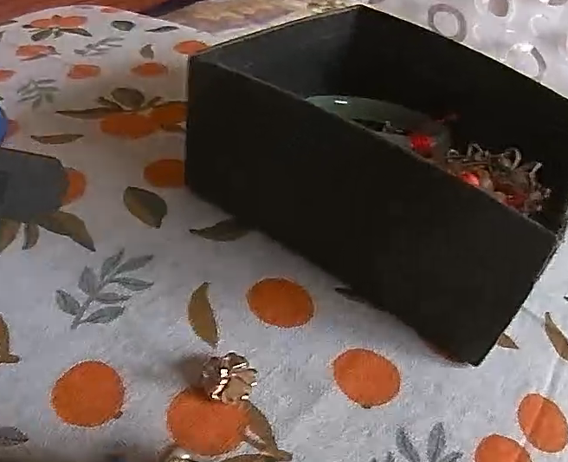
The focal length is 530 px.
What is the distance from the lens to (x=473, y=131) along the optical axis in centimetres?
24.3

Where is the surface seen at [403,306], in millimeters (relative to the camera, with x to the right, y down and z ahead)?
(38, 23, 168)

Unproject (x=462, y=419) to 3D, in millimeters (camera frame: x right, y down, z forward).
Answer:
(55, 53, 147)

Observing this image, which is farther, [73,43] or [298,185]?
[73,43]

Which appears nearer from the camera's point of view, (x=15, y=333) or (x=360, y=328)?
(x=15, y=333)

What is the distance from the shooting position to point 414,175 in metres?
0.143

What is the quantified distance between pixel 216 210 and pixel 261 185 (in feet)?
0.091

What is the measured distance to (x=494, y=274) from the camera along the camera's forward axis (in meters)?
0.140

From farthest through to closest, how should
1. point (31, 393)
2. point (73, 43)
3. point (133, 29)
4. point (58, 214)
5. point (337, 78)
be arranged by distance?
point (133, 29)
point (73, 43)
point (337, 78)
point (58, 214)
point (31, 393)

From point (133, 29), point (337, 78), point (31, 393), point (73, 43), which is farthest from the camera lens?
point (133, 29)

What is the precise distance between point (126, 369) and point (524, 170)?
172 millimetres

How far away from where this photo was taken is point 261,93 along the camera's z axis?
0.527ft

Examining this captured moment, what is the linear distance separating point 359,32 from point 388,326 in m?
0.157

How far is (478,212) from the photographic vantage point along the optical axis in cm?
13.6

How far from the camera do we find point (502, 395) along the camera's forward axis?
0.513 ft

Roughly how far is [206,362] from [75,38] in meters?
0.272

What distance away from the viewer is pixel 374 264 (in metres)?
0.167

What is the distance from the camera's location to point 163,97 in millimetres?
267

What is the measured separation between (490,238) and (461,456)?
61 mm

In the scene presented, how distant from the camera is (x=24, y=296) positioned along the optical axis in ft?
0.510

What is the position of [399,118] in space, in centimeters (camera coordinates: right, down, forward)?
(5.9, -5.8, 26.5)

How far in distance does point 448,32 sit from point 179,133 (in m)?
1.910

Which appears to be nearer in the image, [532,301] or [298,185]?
[298,185]
